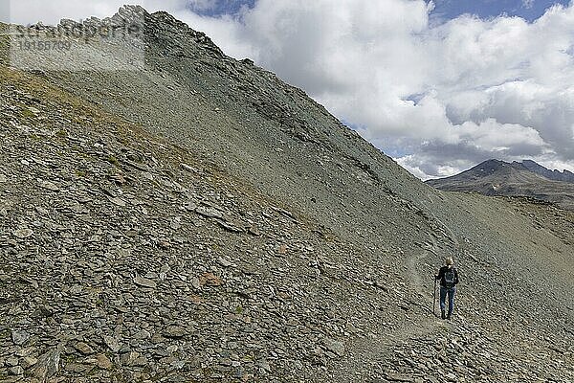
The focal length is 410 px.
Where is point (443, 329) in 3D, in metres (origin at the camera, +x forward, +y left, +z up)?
(14.36, -5.48, -4.85)

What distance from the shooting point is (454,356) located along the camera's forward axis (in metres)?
12.5

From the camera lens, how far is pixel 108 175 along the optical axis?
14195 mm

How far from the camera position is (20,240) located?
10398 millimetres

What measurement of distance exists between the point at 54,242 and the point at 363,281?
1053cm

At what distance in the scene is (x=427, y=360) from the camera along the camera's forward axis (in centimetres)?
1184

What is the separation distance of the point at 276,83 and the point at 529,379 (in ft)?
103

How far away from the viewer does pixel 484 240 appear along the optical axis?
97.2 feet

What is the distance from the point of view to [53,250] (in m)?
10.5

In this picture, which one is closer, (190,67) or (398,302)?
(398,302)

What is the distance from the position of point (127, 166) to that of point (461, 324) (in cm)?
1394

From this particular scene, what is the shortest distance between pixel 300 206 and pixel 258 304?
31.8 feet

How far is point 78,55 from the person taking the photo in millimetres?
27141

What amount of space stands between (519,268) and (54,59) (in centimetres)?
3253

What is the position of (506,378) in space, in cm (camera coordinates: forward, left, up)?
(1256, -673, -573)

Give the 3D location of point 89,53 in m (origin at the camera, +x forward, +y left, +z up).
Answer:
(28.36, 13.67, 9.57)

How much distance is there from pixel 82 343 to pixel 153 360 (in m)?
1.54

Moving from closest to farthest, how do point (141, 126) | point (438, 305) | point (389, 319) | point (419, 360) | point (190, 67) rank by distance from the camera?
1. point (419, 360)
2. point (389, 319)
3. point (438, 305)
4. point (141, 126)
5. point (190, 67)

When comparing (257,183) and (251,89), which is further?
(251,89)

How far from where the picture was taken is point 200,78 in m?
32.6

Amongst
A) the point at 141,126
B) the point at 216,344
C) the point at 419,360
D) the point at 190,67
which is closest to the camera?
the point at 216,344

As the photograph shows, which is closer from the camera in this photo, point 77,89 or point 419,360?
point 419,360

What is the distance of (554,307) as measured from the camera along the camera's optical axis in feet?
75.9
